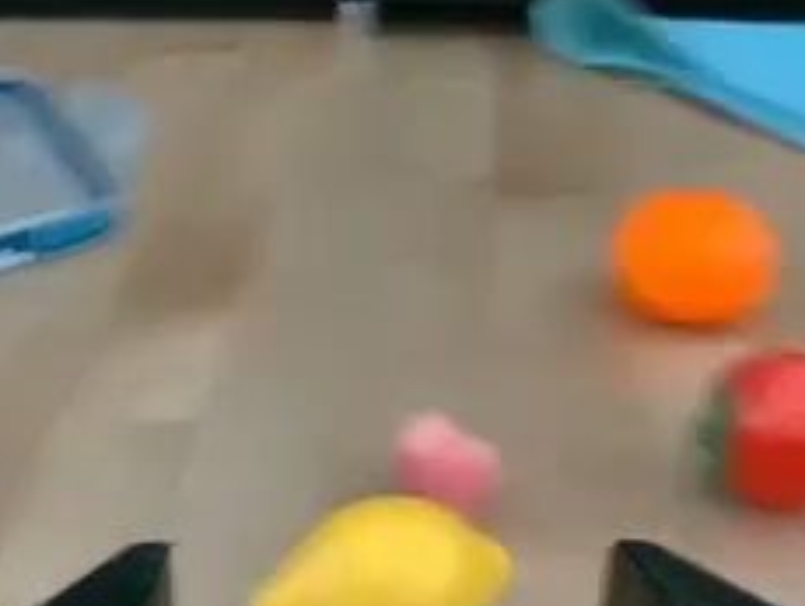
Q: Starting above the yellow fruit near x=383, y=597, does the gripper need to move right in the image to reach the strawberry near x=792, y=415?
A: Yes
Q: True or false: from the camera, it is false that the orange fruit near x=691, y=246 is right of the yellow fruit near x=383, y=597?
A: False
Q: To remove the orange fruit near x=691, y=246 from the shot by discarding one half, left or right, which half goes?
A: Right
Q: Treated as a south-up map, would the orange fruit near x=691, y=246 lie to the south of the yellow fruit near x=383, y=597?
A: Yes
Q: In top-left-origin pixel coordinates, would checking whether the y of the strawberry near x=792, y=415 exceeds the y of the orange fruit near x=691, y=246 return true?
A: Yes
